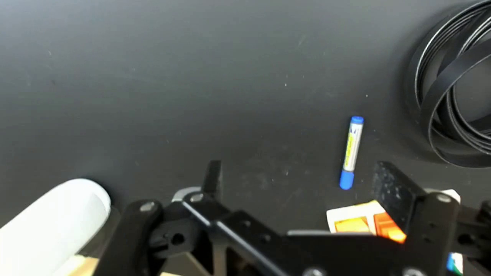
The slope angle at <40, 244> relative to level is 86 deg.
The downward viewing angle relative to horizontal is 64 deg.
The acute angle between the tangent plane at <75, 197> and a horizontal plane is 90 deg.
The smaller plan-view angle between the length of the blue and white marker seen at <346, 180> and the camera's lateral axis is 90 deg.
